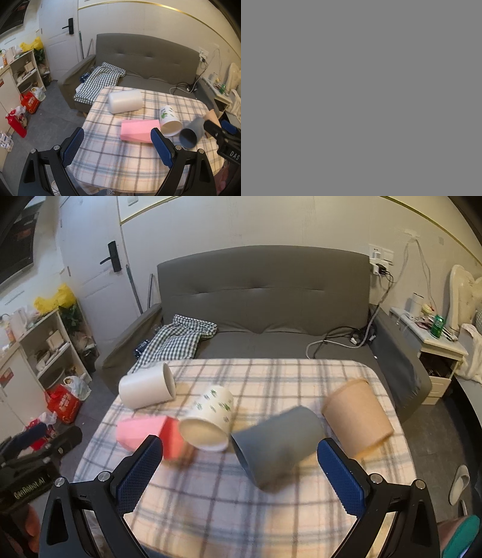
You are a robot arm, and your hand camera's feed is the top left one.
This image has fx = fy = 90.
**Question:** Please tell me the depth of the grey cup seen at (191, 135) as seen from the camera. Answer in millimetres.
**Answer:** Approximately 225 millimetres

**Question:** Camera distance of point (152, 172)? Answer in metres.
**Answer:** Approximately 0.171 metres

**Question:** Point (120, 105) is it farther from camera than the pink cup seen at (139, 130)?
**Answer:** Yes

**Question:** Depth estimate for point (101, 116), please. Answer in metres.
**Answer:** Approximately 0.301 metres

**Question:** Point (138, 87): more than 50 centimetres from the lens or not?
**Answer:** Yes

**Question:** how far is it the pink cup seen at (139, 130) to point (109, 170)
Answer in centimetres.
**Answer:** Approximately 12.3 centimetres

